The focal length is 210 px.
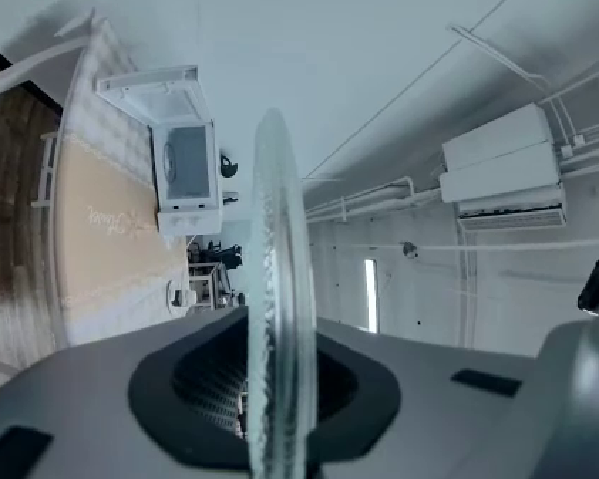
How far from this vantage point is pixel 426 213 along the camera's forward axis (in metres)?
3.020

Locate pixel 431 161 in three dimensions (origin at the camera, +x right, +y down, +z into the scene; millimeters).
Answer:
(1672, -912, 2412)

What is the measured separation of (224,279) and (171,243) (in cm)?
257.7

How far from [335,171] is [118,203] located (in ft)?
9.457

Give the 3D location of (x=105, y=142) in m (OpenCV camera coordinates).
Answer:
(-0.454, -0.221, 0.348)

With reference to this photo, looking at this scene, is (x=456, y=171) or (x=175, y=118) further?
(x=456, y=171)

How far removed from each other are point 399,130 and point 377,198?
1.039m

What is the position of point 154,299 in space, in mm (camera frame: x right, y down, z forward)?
(-504, 230, 653)

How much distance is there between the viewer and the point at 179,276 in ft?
3.217

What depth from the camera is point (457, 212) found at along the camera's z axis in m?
2.257

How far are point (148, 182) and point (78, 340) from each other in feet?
1.871

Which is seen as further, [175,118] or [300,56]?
[300,56]

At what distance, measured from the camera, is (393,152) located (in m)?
2.372

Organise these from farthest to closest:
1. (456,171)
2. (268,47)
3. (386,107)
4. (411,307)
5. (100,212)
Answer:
(411,307) → (456,171) → (386,107) → (268,47) → (100,212)

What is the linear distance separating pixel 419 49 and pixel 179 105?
1.121 metres

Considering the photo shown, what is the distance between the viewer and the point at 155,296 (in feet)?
2.185

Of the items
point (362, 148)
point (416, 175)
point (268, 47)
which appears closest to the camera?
point (268, 47)

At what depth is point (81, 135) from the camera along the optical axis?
25.9 cm

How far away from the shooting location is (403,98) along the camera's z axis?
1226mm

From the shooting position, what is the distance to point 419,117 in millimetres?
1505

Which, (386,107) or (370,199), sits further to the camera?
(370,199)

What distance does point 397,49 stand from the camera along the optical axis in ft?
2.512

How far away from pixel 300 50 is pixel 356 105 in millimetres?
669
